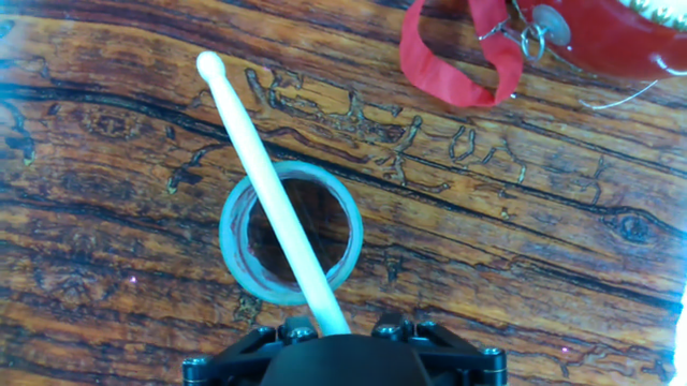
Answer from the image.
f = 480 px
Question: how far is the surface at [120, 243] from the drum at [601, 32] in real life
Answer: approx. 33.6 cm

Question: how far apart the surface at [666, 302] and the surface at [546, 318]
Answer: approx. 8.8 cm

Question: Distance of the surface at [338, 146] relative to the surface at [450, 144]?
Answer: approx. 8.1 cm

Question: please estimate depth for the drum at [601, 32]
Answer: approx. 28.1 cm

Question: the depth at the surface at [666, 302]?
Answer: approx. 34.8 cm

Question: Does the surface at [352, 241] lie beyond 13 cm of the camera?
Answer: yes

